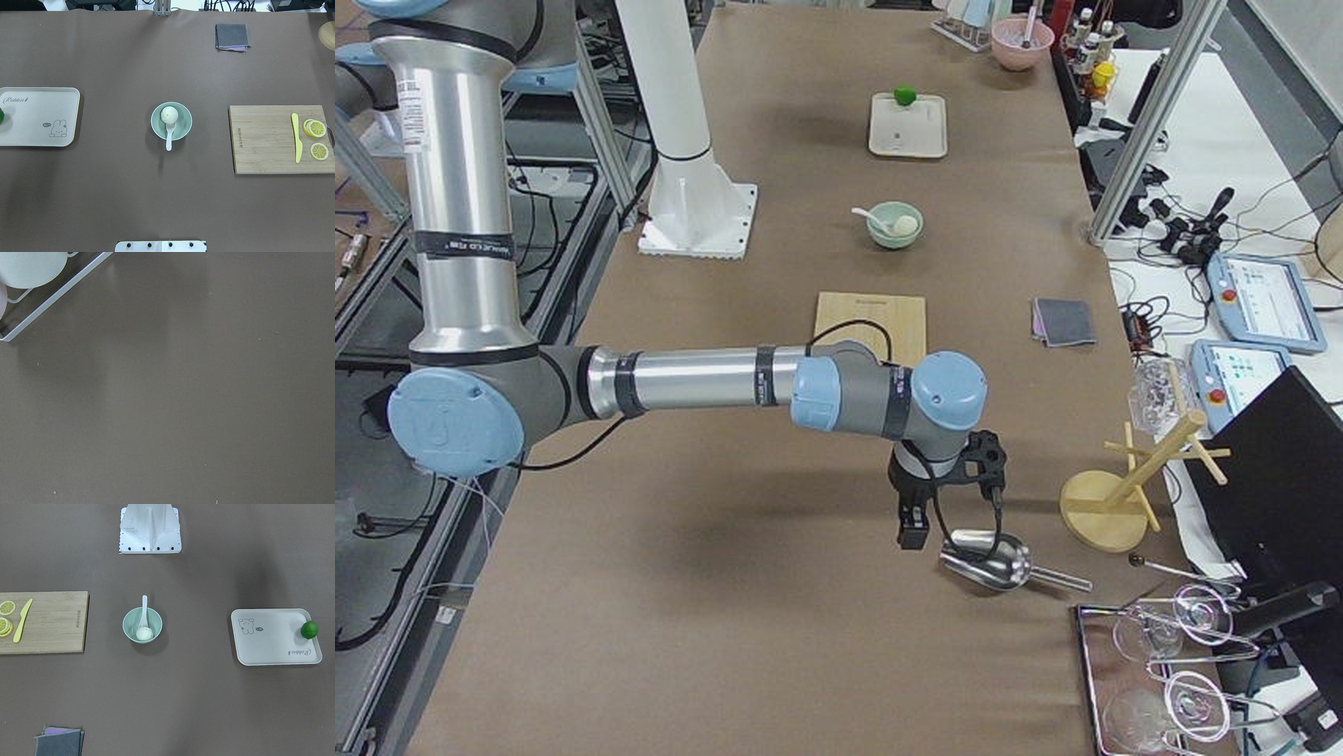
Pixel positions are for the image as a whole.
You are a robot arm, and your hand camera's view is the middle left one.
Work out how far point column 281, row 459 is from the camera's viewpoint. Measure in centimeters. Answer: 38.9 cm.
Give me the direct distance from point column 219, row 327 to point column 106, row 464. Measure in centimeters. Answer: 20.8 cm.
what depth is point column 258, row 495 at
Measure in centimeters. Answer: 39.1 cm.
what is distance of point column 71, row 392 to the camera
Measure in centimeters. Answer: 41.9 cm.
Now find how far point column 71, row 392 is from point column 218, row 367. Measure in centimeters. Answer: 17.7 cm.
